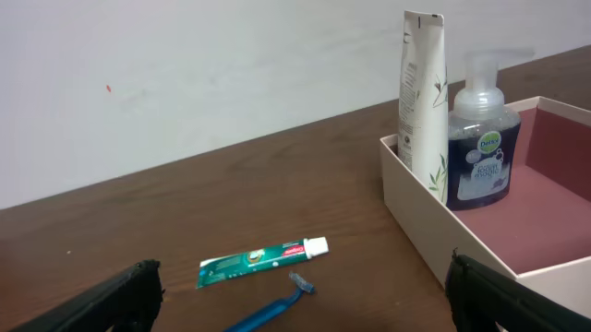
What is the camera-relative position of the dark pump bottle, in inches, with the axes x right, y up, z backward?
(7.0, 1.6, -11.1)
